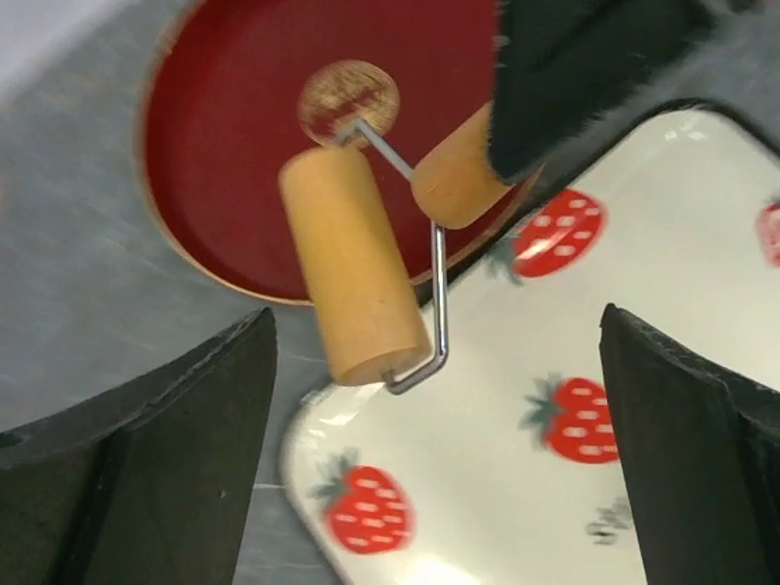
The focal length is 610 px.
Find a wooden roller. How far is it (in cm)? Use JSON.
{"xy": [349, 258], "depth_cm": 23.5}
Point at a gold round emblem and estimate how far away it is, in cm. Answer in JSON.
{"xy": [349, 92], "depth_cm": 44.2}
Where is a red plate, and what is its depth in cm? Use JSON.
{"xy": [345, 30], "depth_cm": 46.0}
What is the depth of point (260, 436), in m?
0.137
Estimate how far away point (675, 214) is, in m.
0.372
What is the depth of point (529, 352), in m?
0.363
